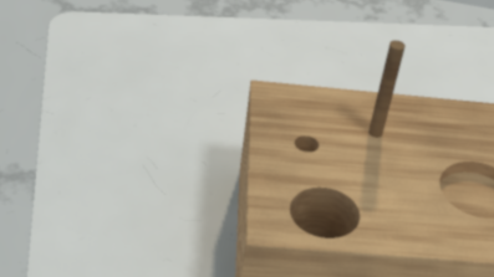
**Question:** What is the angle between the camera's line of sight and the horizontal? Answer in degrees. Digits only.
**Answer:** 41

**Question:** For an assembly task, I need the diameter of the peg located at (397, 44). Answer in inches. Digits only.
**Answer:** 0.3

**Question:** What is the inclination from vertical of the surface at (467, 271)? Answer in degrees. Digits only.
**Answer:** 0

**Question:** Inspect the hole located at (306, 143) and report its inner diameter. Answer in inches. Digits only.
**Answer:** 0.5

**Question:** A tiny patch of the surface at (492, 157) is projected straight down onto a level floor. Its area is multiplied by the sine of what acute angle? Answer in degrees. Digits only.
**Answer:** 90

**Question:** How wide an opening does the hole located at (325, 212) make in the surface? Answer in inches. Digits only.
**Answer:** 1.2

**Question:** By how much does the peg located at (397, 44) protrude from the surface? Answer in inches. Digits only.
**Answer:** 2.0

